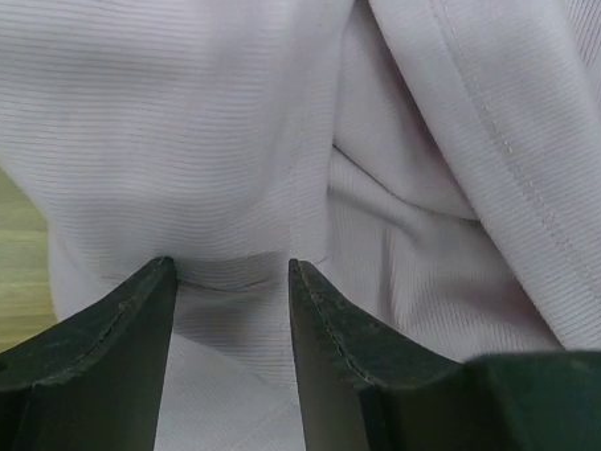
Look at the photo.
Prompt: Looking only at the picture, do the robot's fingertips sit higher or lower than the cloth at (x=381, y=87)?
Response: Lower.

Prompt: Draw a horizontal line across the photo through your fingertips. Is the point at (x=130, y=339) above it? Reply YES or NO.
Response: NO.

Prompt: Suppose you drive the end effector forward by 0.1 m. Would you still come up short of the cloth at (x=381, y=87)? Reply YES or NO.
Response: NO.

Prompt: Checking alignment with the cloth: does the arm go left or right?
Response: Right.

